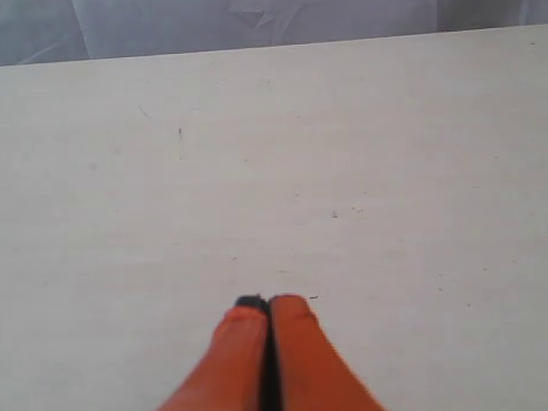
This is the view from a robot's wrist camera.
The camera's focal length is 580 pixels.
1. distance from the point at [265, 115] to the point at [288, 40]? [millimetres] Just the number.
282
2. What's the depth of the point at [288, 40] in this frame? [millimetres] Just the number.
783
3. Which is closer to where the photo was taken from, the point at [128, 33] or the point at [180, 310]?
point at [180, 310]
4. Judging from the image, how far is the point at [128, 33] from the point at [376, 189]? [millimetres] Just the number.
500
